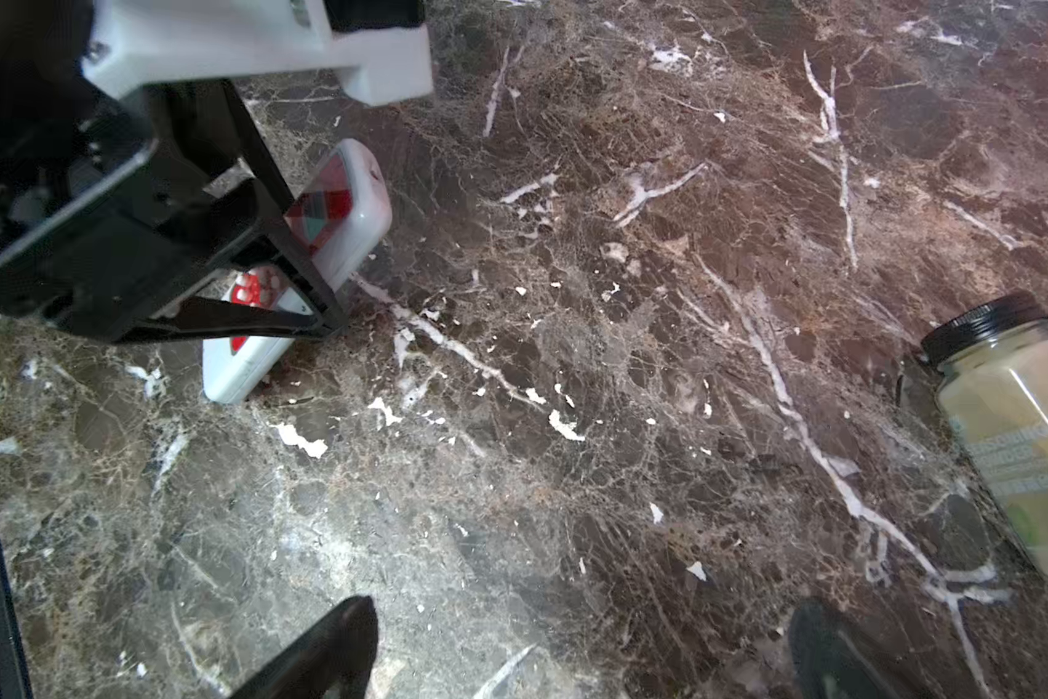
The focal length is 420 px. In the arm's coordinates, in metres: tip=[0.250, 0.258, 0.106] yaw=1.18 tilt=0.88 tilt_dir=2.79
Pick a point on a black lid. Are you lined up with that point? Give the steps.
Black lid: at (1009, 311)
Where the gripper would land if lowered straight down: (586, 601)
Offset right in the image ~ 0.179 m
Offset up in the image ~ 0.102 m
Image right, in the arm's axes = (cos(yaw), sin(yaw)) = (cos(1.18), sin(1.18)) = (0.381, 0.925)
Image up, in the arm's axes = (-sin(yaw), cos(yaw)) = (-0.925, 0.381)
Move = offset right * image right + offset up * image up = 0.179 * (0.381, 0.925) + 0.102 * (-0.925, 0.381) = (-0.026, 0.204) m
New position = tip + move = (0.250, 0.258) + (-0.026, 0.204) = (0.224, 0.462) m
Length of the move = sqrt((-0.026)**2 + 0.204**2) = 0.206 m
Lined up (within 0.02 m)? 0.206 >= 0.02, so no
